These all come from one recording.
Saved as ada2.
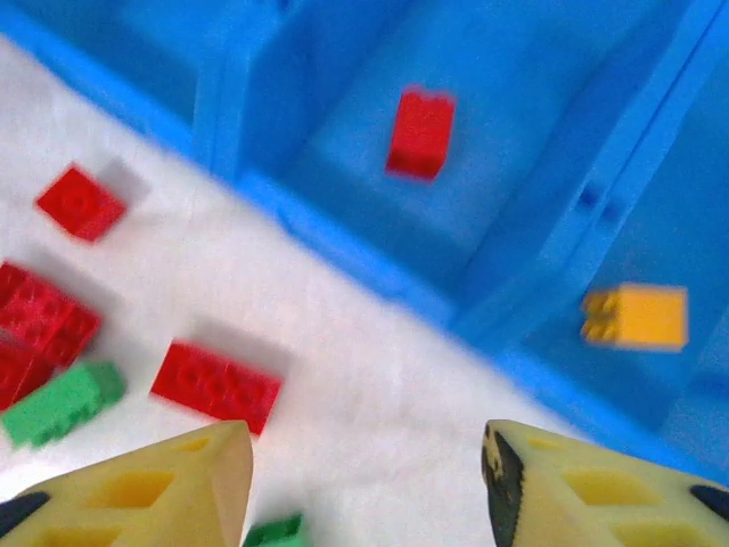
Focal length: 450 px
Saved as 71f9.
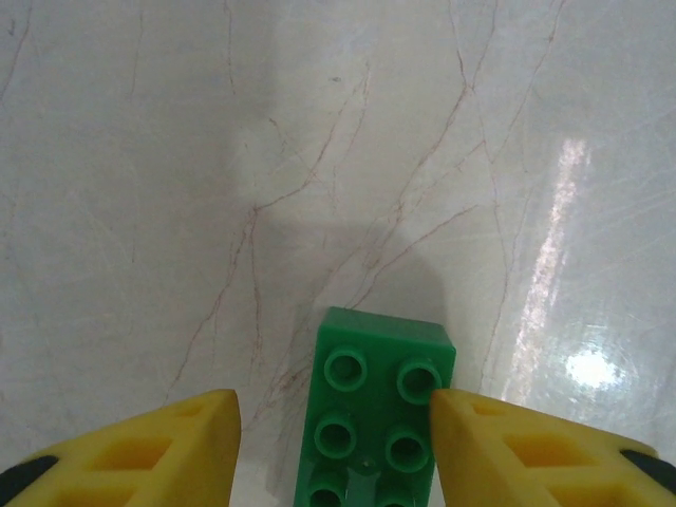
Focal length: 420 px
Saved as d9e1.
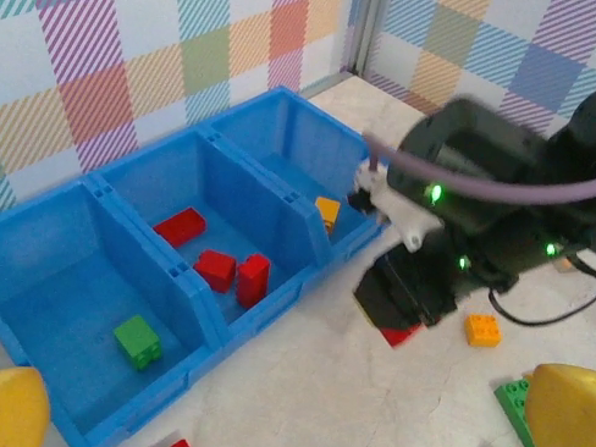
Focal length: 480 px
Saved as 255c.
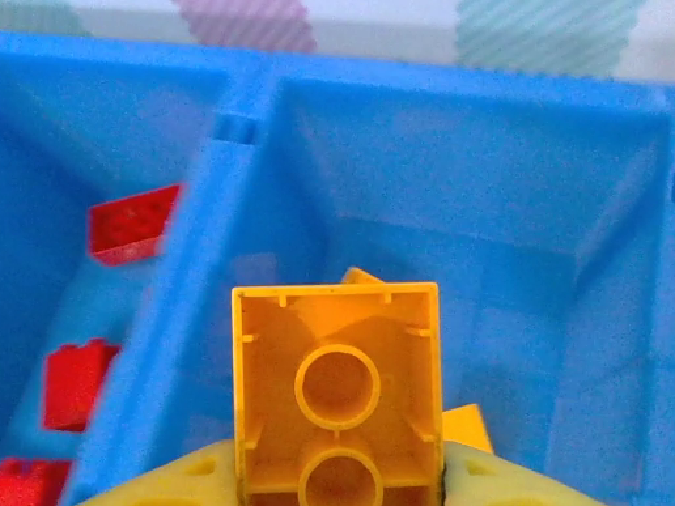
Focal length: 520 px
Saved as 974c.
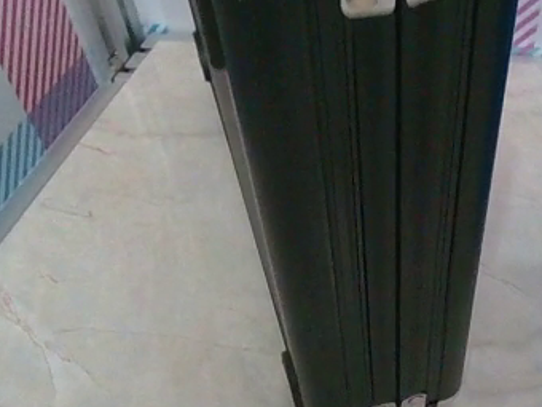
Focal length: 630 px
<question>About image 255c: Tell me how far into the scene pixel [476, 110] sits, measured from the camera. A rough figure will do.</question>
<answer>0.18 m</answer>
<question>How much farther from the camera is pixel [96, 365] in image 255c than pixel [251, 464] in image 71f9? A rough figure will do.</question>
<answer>0.13 m</answer>
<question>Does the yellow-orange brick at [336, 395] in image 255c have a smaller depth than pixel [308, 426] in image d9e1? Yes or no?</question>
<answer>yes</answer>
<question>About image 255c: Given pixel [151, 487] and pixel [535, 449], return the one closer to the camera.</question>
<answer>pixel [151, 487]</answer>
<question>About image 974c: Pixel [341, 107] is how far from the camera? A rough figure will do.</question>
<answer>0.13 m</answer>
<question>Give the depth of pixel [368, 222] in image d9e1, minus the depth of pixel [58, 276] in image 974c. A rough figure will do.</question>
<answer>0.25 m</answer>
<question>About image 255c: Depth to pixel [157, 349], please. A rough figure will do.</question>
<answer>0.16 m</answer>
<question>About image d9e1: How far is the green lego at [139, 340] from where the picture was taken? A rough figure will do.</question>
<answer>0.48 m</answer>
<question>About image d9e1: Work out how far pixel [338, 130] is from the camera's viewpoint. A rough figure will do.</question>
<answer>0.63 m</answer>
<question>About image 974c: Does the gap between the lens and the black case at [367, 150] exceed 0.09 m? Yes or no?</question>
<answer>yes</answer>
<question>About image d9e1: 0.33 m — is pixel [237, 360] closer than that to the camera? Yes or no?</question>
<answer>no</answer>
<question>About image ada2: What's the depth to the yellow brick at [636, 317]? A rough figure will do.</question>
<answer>0.25 m</answer>
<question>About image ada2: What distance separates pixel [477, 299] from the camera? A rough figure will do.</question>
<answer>0.20 m</answer>
